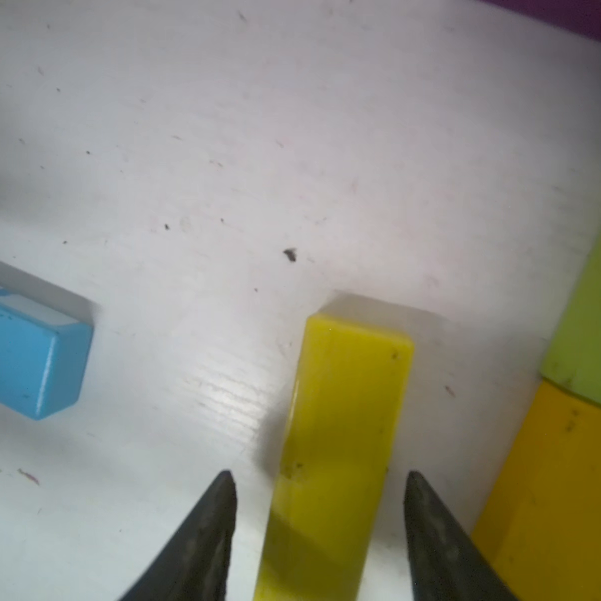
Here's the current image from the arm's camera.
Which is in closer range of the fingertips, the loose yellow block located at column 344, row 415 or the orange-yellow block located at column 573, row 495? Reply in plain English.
Out of the loose yellow block located at column 344, row 415 and the orange-yellow block located at column 573, row 495, the TCP is closer to the loose yellow block.

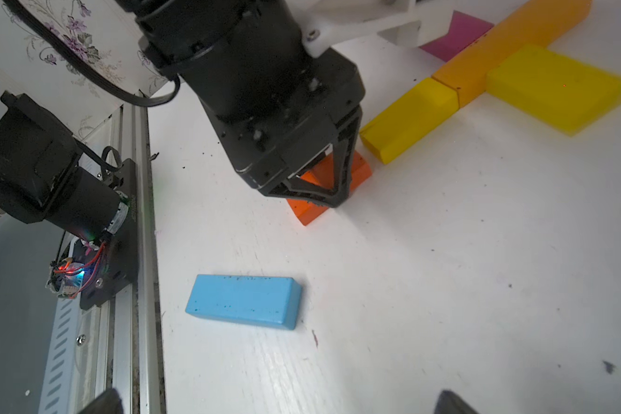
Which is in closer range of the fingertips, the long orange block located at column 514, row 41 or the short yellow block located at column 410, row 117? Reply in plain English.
Out of the long orange block located at column 514, row 41 and the short yellow block located at column 410, row 117, the TCP is closer to the short yellow block.

